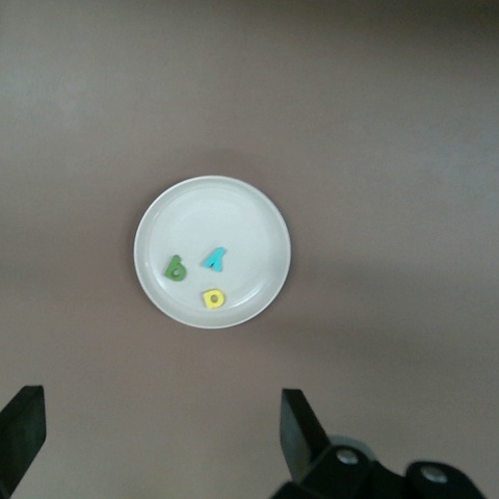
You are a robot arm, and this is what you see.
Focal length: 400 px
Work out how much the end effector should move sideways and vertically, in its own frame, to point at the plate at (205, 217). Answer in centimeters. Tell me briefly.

You'd move 3.0 centimetres right and 6.1 centimetres up.

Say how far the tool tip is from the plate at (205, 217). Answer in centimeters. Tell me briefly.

I estimate 37.4 centimetres.

